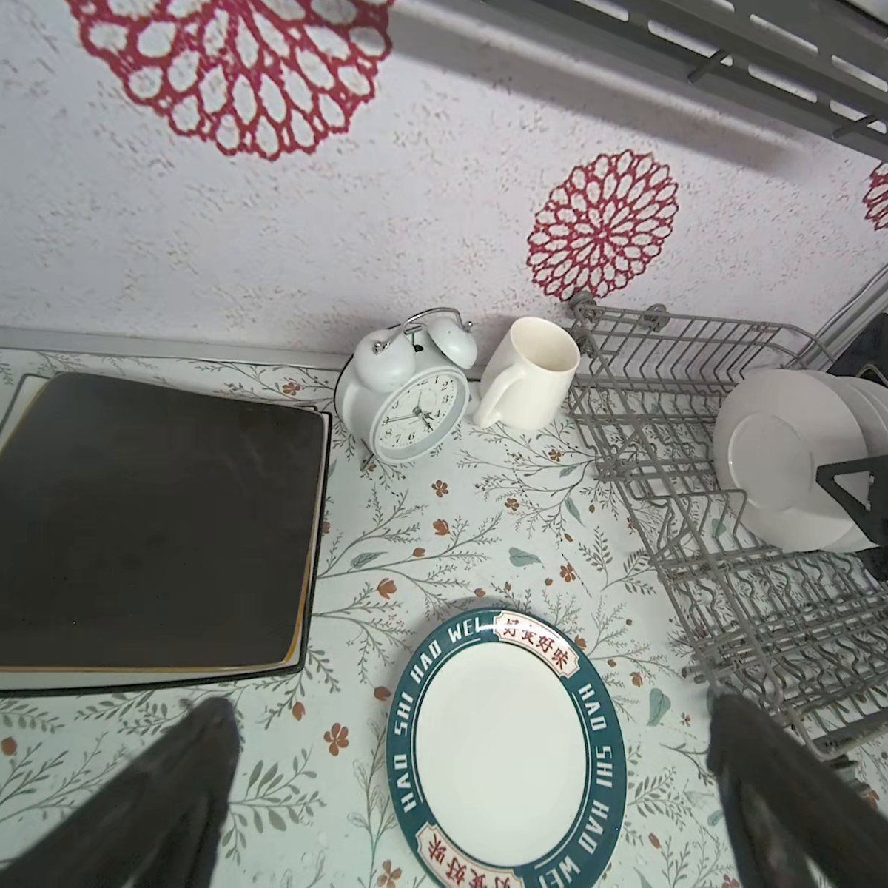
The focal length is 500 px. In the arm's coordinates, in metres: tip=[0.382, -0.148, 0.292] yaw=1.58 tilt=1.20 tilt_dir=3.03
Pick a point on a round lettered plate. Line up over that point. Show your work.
Round lettered plate: at (505, 753)
Where the gripper would land: (347, 841)
Gap right in the picture ≈ 0.100 m
Gap up in the picture ≈ 0.049 m
Picture right, in the arm's axes = (cos(yaw), sin(yaw)) = (cos(1.58), sin(1.58)) = (-0.009, 1.000)
Picture up, in the arm's axes = (-sin(yaw), cos(yaw)) = (-1.000, -0.009)
Move = gap right × picture right + gap up × picture up = 0.100 × (-0.009, 1.000) + 0.049 × (-1.000, -0.009) = (-0.050, 0.100) m
New position = tip + move = (0.382, -0.148) + (-0.050, 0.100) = (0.332, -0.048) m
Length of the move = √((-0.050)² + 0.100²) = 0.112 m
Already lined up (within 0.02 m)? 0.112 ≥ 0.02, so no
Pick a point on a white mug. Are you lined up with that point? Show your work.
White mug: at (525, 390)
Where the gripper would land: (347, 841)
Gap right in the picture ≈ 0.104 m
Gap up in the picture ≈ 0.331 m
Picture right, in the arm's axes = (cos(yaw), sin(yaw)) = (cos(1.58), sin(1.58)) = (-0.009, 1.000)
Picture up, in the arm's axes = (-sin(yaw), cos(yaw)) = (-1.000, -0.009)
Move = gap right × picture right + gap up × picture up = 0.104 × (-0.009, 1.000) + 0.331 × (-1.000, -0.009) = (-0.332, 0.101) m
New position = tip + move = (0.382, -0.148) + (-0.332, 0.101) = (0.050, -0.047) m
Length of the move = √((-0.332)² + 0.101²) = 0.347 m
Lined up (within 0.02 m)? 0.347 ≥ 0.02, so no
